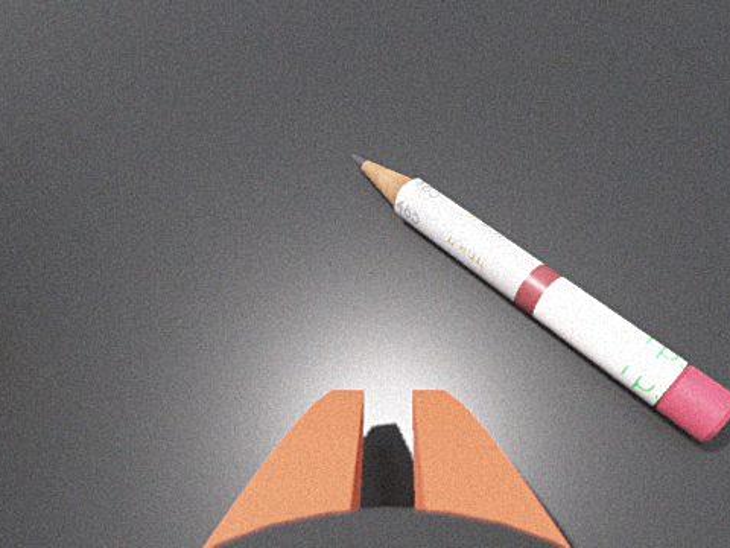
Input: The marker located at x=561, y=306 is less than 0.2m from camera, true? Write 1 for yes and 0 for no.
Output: 1
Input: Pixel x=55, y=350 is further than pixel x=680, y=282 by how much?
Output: Pixel x=55, y=350 is 0.038m farther back.
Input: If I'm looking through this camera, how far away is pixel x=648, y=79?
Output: Around 0.155m.
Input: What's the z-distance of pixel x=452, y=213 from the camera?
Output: It's 0.137m away.
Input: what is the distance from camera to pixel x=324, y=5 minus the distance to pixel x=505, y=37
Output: Depth difference is 0.032m.
